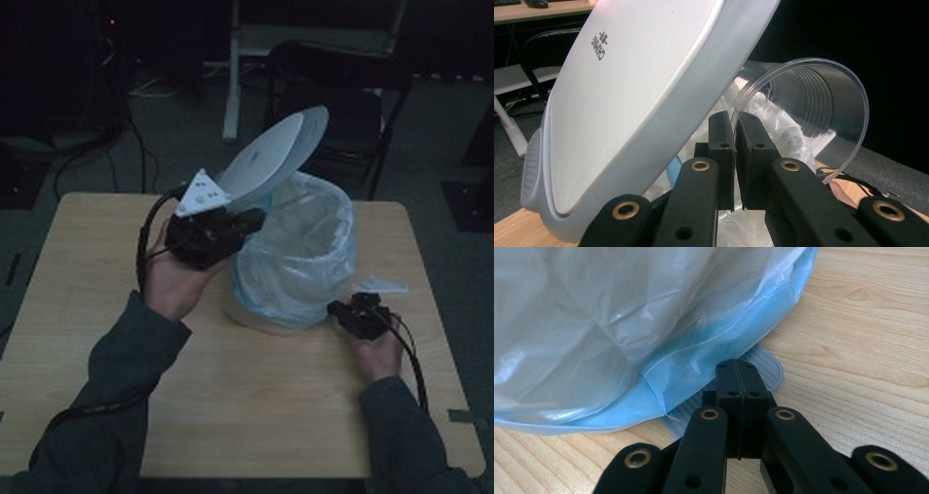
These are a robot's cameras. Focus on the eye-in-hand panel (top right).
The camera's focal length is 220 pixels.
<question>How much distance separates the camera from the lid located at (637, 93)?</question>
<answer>In this image, the depth of the lid located at (637, 93) is roughly 0.087 meters.</answer>
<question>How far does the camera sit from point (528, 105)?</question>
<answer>In this image, the depth of point (528, 105) is roughly 1.704 meters.</answer>
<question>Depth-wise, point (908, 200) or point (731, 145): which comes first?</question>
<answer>From the camera's viewpoint, the closer of point (908, 200) and point (731, 145) is point (731, 145).</answer>
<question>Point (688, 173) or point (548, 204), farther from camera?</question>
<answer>Between point (688, 173) and point (548, 204), the greater distance from the camera belongs to point (548, 204).</answer>
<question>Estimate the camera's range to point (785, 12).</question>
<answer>The distance from the camera to point (785, 12) comes out to 1.103 meters.</answer>
